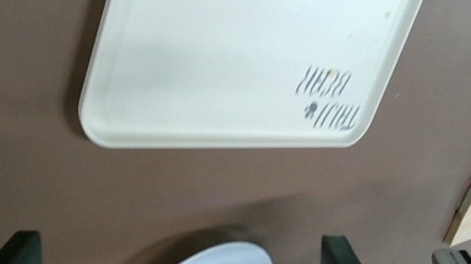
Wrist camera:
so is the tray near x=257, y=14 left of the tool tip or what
No.
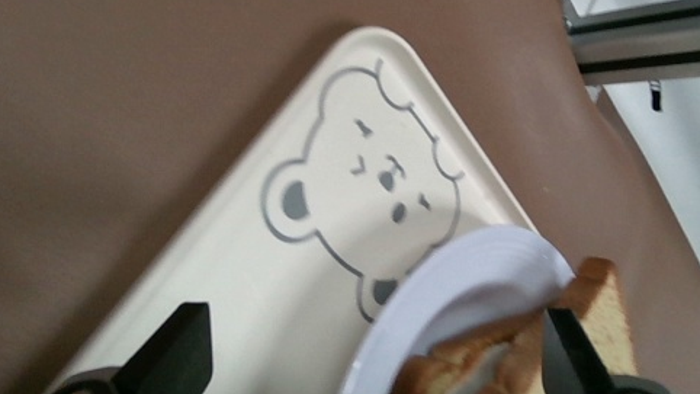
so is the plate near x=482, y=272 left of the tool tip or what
No.
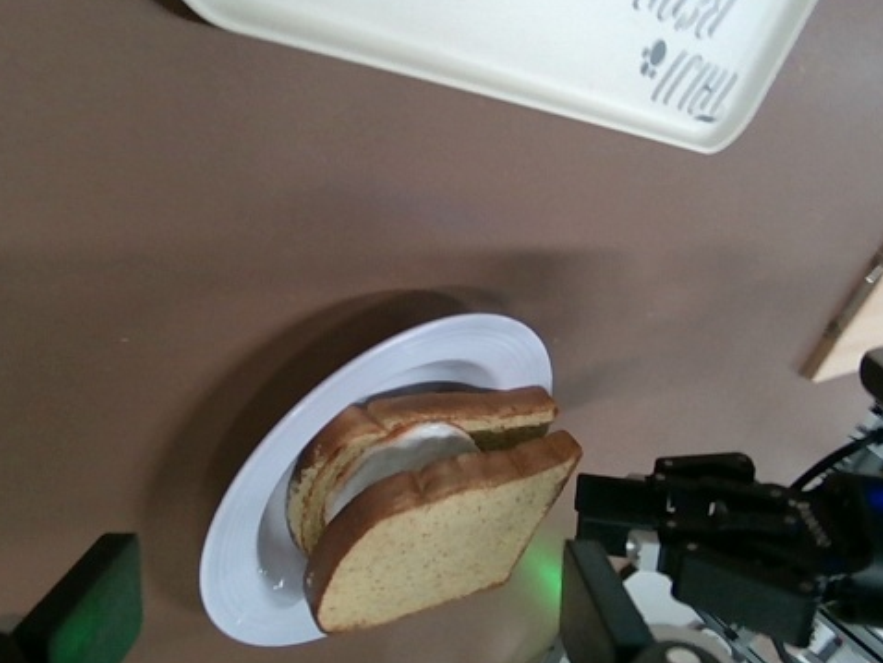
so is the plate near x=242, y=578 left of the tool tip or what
Yes.
